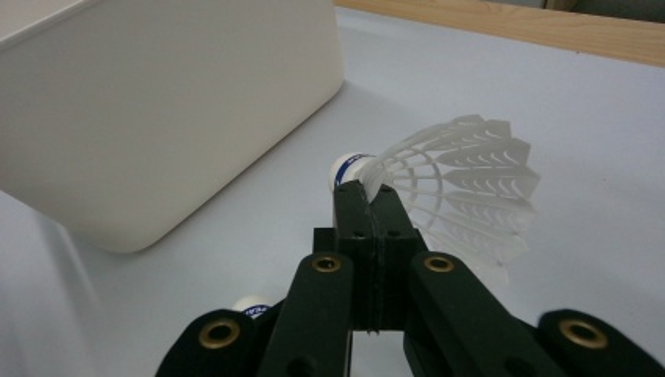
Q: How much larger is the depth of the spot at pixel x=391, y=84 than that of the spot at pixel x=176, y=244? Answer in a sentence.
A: That's about 5.5 cm.
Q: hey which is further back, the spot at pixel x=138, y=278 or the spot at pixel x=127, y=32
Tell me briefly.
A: Probably the spot at pixel x=138, y=278.
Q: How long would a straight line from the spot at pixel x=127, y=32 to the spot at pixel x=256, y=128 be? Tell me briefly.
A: approx 10.2 cm
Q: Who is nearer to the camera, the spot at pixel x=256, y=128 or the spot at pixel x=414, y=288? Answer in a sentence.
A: The spot at pixel x=414, y=288 is nearer.
